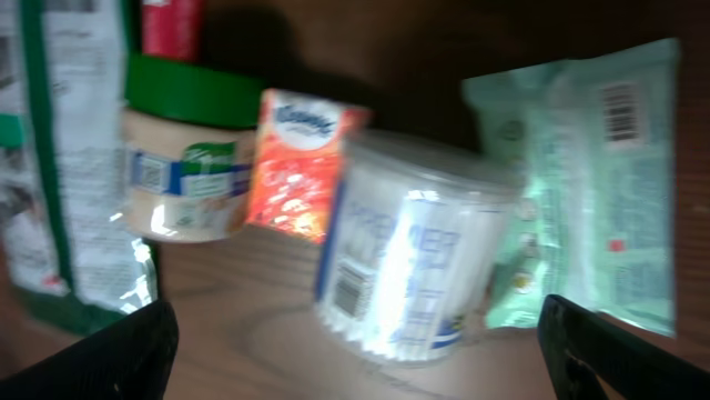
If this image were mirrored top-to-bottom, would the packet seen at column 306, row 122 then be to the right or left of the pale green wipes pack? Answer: left
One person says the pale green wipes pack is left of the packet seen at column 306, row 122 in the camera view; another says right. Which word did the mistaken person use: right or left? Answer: left
